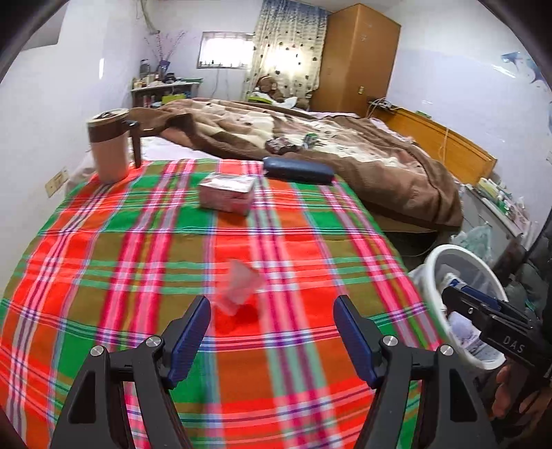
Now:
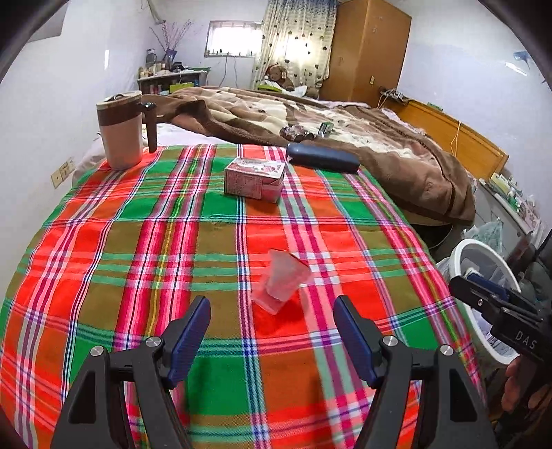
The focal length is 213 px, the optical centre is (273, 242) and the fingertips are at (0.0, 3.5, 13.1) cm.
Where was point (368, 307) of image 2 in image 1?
[326, 312]
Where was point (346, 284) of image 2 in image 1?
[305, 291]
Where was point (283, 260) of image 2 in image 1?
[238, 267]
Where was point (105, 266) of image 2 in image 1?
[91, 271]
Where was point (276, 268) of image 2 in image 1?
[236, 276]
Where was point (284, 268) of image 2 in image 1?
[240, 274]
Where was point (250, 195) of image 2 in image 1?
[221, 208]
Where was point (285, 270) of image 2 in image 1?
[240, 276]
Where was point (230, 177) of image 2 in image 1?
[203, 191]
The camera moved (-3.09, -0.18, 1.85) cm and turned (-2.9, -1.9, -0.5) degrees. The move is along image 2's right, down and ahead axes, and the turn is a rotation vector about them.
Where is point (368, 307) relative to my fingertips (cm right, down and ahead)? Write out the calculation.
Match in image 1: (326, 312)
Lens distortion: too large to triangulate
Depth ≈ 17.7 cm
Right of the camera ≈ 8.8 cm
Down from the camera ≈ 6.1 cm
From the fingertips = (right, down, depth) - fingertips = (8.8, 6.1, 17.7) - (0.0, 3.5, 13.1) = (8.8, 2.6, 4.6) cm
Would closing now pinch that exact spot? no
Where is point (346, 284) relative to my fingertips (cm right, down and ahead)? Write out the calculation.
Match in image 1: (305, 291)
Lens distortion: too large to triangulate
Depth ≈ 19.3 cm
Right of the camera ≈ 7.0 cm
Down from the camera ≈ 4.1 cm
From the fingertips = (right, down, depth) - fingertips = (7.0, 4.1, 19.3) - (0.0, 3.5, 13.1) = (7.0, 0.6, 6.2) cm
Would closing now pinch that exact spot? no
